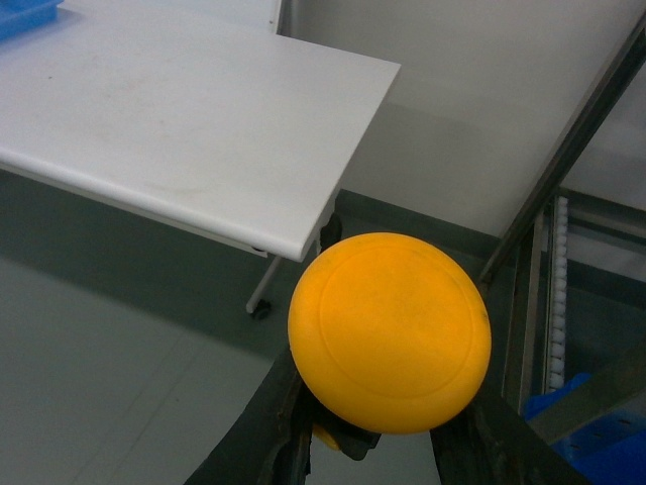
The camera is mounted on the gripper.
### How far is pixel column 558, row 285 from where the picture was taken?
990mm, roughly.

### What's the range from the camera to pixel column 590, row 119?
The depth is 829mm.

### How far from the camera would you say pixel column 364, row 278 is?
About 74mm.

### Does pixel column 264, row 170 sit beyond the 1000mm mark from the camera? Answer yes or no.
no

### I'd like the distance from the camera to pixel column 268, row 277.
Roughly 1174mm.

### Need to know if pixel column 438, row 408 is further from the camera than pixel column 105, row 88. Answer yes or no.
no

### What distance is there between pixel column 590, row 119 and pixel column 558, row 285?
I get 391mm.

